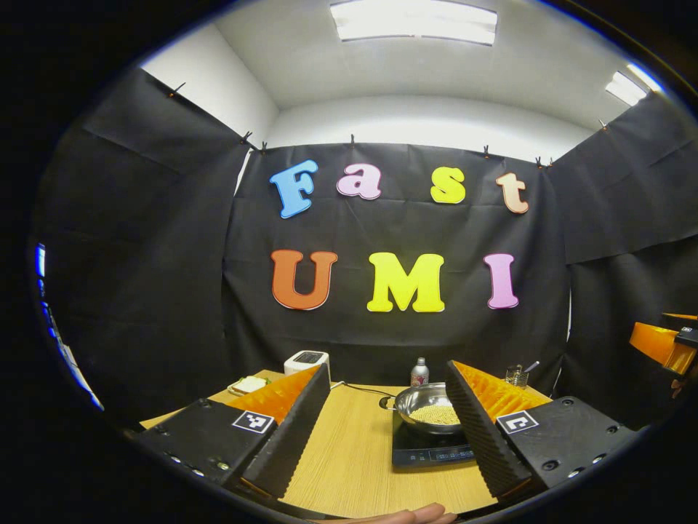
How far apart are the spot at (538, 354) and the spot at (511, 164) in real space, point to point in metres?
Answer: 1.254m
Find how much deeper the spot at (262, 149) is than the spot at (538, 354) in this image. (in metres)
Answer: 0.485m
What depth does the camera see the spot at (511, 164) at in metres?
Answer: 1.061m
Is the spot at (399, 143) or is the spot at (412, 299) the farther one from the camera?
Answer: the spot at (399, 143)
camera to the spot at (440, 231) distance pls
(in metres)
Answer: 1.019m
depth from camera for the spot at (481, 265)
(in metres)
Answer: 0.943m
